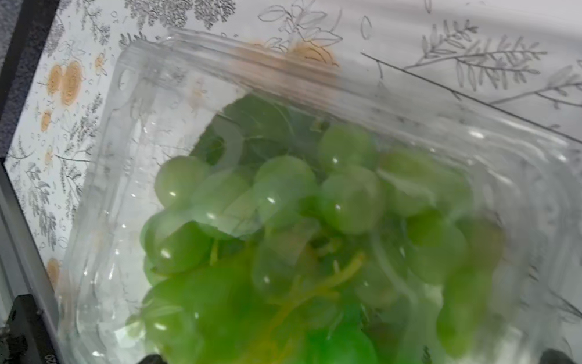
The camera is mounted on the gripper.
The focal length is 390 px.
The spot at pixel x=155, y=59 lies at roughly 29.3 cm from the camera.
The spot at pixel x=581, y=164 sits 11.4 cm from the camera.
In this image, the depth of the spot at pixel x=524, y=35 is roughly 12.7 cm.
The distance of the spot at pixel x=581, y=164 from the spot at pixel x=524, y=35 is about 4.7 cm.
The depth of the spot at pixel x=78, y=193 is 35.4 cm.
